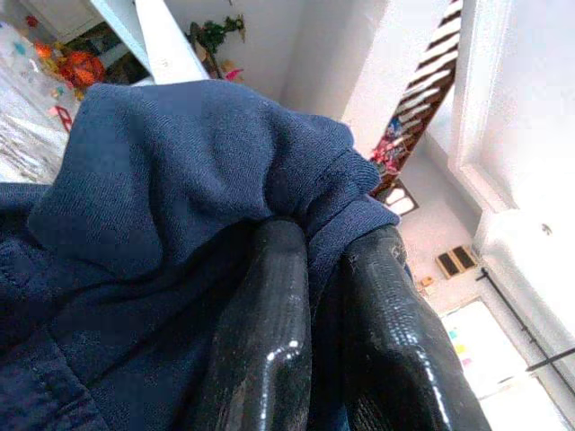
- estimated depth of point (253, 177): 9 cm
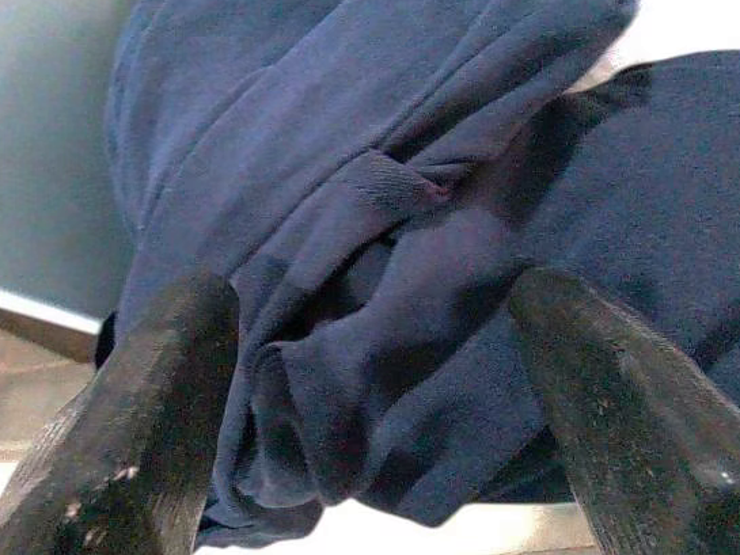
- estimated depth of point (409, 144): 12 cm
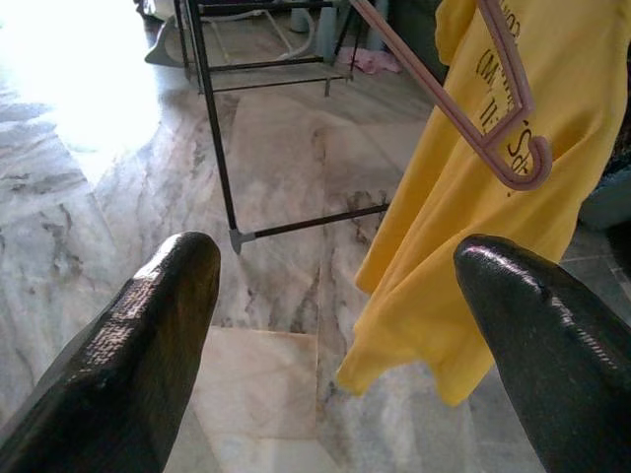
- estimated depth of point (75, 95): 122 cm
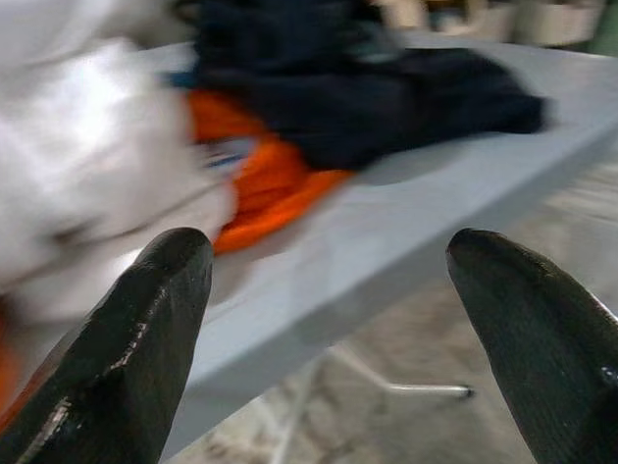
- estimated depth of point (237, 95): 29 cm
